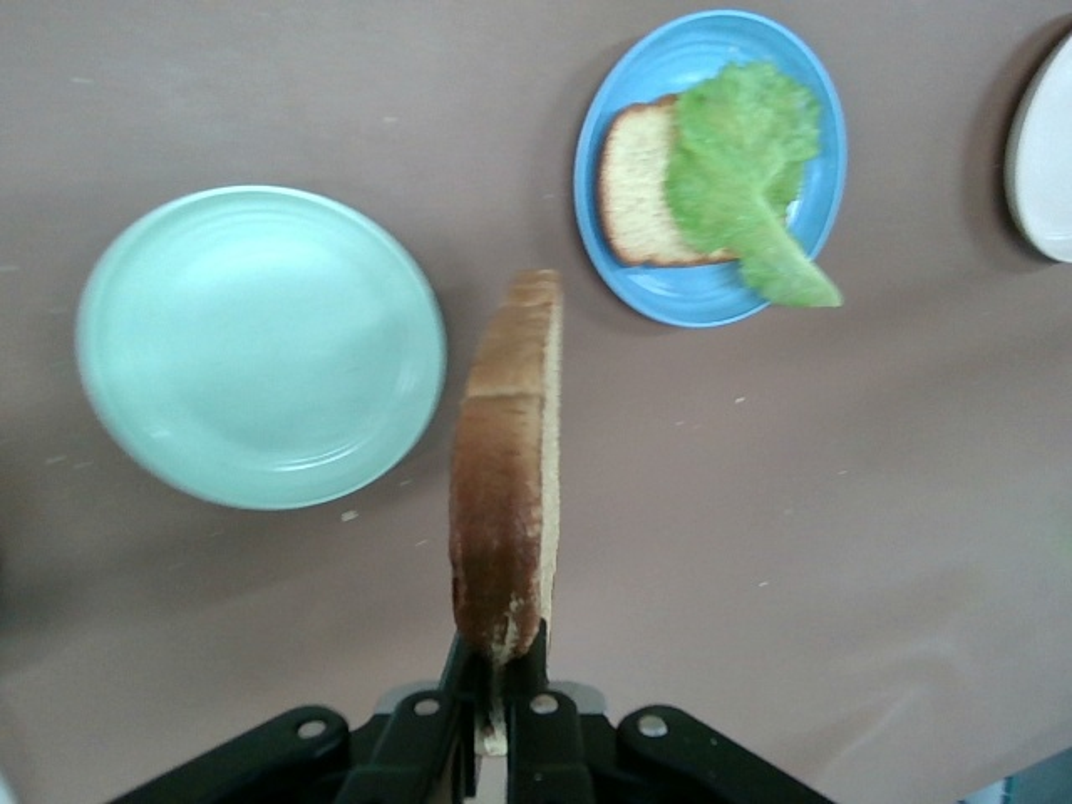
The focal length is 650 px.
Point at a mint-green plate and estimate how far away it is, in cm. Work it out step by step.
Position in the image: (262, 350)
Edge pixels: (261, 186), (261, 508)
Span in the image = 508 - 186 = 322 px
True span ≈ 19.8 cm
Distance from the camera = focal length * true span / span in the image = 650 * 19.8 / 322 = 40.0 cm
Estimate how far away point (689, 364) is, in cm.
49.9
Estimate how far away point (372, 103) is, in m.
0.376
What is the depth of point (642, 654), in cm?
58.9
